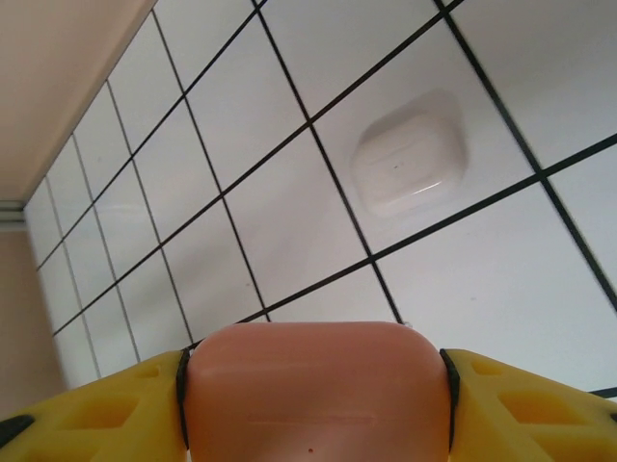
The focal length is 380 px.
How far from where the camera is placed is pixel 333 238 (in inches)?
9.80

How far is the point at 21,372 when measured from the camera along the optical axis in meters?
0.540

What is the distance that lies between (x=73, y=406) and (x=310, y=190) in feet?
0.667

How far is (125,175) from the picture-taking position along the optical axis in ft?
1.297

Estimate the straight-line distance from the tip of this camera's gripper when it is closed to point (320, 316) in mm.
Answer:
166

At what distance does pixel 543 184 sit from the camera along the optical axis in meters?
0.178

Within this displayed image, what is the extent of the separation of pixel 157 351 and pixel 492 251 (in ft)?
1.070

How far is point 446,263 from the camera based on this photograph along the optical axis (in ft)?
0.678

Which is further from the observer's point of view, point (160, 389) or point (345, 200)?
point (345, 200)

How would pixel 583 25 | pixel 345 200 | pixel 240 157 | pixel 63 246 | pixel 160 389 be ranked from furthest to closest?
pixel 63 246
pixel 240 157
pixel 345 200
pixel 583 25
pixel 160 389

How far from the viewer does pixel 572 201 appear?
17.2cm

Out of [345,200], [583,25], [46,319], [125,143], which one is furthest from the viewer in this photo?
[46,319]

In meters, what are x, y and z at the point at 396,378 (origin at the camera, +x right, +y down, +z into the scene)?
(0.018, 0.029, 0.075)

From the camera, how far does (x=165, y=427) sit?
7.3 cm

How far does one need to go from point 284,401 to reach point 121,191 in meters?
0.388

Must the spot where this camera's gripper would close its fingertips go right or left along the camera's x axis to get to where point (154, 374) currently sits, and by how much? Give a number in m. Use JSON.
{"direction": "left", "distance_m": 0.034}

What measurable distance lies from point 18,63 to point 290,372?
0.487 m

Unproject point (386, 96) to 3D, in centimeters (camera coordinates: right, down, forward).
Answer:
(4.6, -8.1, 22.2)

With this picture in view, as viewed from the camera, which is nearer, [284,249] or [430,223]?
[430,223]

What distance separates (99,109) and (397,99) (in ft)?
1.159

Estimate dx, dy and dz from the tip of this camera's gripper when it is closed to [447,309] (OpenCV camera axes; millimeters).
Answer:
(74, 6, 115)

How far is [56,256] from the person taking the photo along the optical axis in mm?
513

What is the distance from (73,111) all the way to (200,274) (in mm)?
304

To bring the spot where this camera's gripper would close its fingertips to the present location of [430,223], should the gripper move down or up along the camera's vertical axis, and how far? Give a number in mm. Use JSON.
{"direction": "up", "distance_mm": 41}

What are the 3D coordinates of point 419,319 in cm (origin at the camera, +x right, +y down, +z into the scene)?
(6.4, 4.8, 21.7)

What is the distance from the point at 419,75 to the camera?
21.0cm
